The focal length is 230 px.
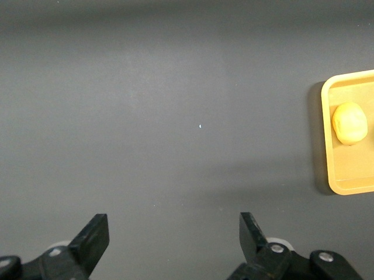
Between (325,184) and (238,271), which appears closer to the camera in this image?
(238,271)

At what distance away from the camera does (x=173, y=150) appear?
0.527 meters

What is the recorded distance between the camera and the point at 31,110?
0.524 m

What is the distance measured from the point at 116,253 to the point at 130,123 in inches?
12.85

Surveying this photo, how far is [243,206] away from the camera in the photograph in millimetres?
538

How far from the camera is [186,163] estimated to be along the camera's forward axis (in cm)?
53.0

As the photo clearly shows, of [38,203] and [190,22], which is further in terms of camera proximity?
[38,203]

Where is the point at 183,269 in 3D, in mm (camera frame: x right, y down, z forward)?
(-13, 316, 560)

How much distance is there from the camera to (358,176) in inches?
20.37

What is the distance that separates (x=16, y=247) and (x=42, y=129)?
0.308 meters

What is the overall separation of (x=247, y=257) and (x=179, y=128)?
0.405 meters

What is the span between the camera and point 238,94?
50.9 cm

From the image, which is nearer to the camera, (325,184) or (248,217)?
(248,217)

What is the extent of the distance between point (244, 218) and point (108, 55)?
19.27 inches

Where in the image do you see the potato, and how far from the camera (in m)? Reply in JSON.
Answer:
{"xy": [349, 122], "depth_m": 0.466}

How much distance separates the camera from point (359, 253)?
54.2 cm

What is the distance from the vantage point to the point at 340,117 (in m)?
0.474

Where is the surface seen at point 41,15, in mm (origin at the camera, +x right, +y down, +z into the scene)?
(-327, -283, 500)
